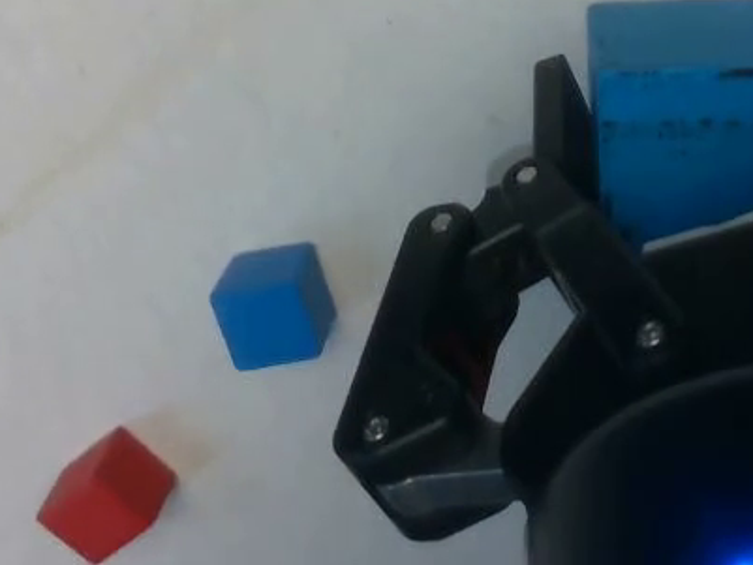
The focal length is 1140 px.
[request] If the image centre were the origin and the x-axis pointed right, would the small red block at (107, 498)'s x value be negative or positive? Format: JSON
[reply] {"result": "negative"}
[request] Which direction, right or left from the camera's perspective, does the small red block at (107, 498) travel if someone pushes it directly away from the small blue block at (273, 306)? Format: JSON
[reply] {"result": "left"}
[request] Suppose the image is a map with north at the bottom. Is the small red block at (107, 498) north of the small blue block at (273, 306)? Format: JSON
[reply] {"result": "yes"}
